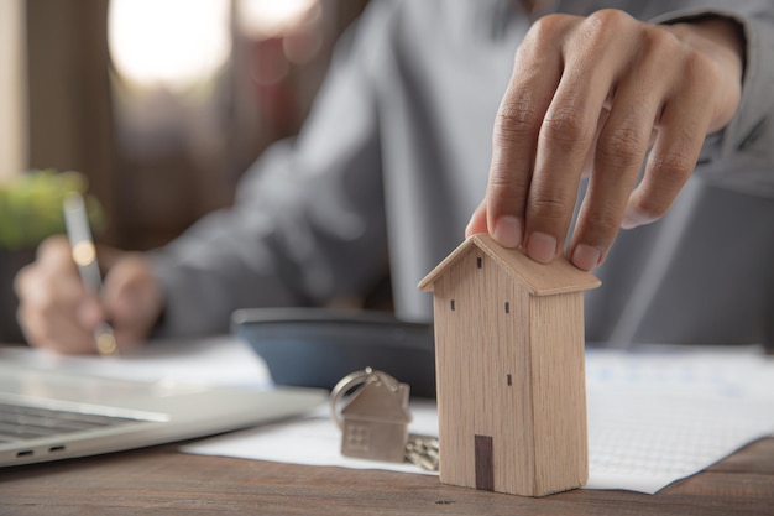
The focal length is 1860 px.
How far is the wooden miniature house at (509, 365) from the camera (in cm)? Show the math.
Edges: (488, 235), (488, 491)
True size ≈ 9.8 cm
Size in pixels = 491 - 235 = 256 px
Distance from the camera = focal length · true size / size in pixels = 1860 · 9.8 / 256 = 71.2 cm
